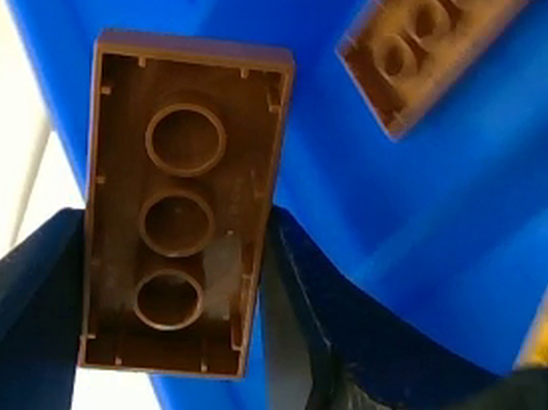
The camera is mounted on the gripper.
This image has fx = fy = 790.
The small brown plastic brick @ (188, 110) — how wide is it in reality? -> Approximately 3.1 cm
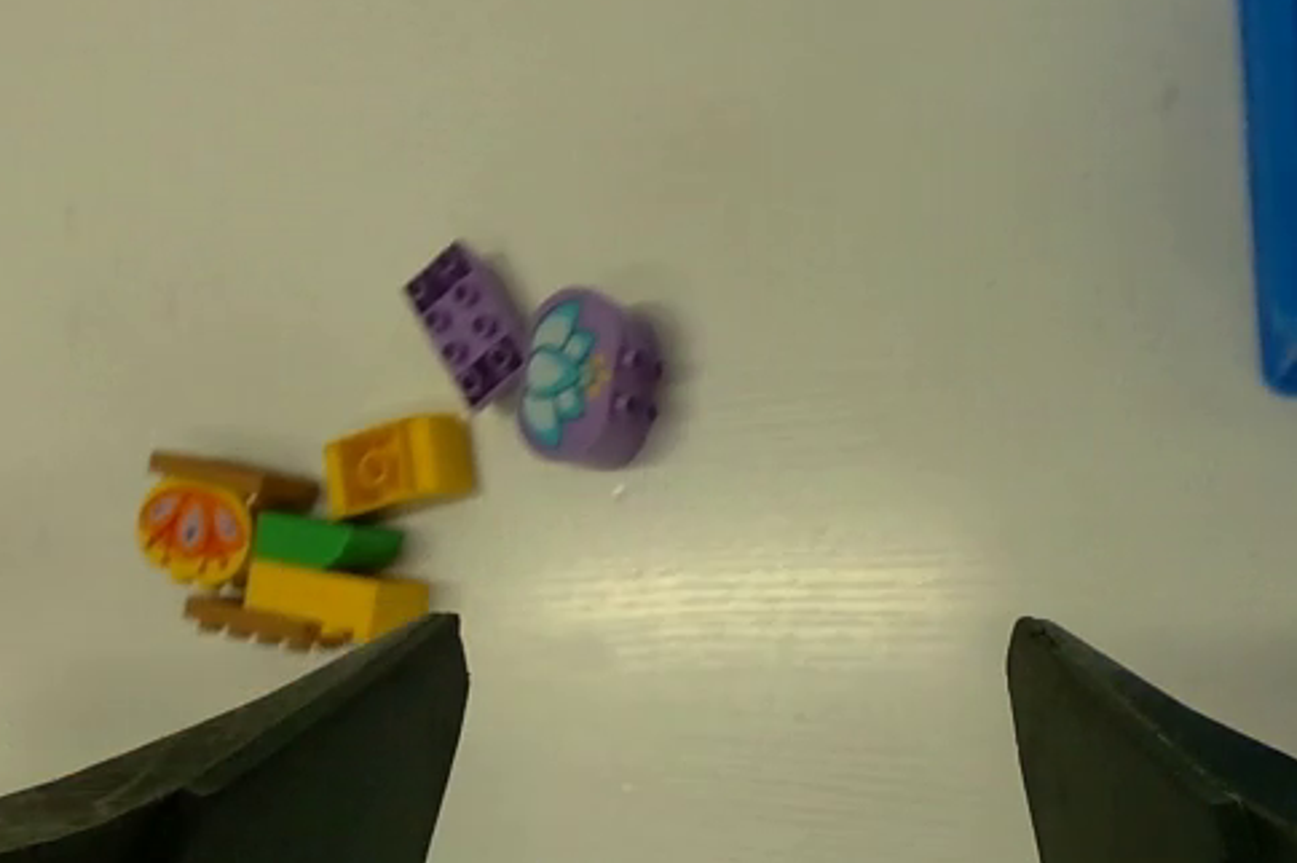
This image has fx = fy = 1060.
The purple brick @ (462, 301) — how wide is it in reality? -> Approximately 3.6 cm
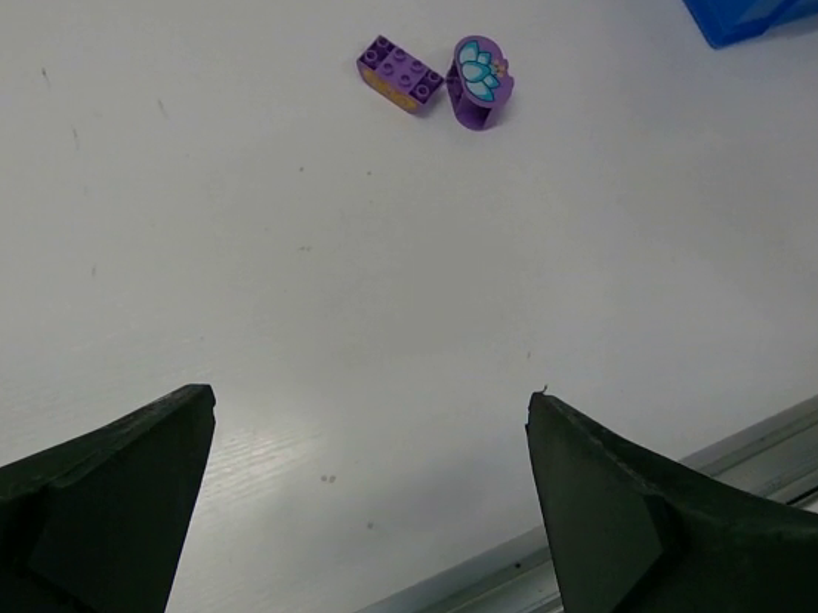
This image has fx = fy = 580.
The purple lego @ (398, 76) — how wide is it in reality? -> Approximately 3.5 cm
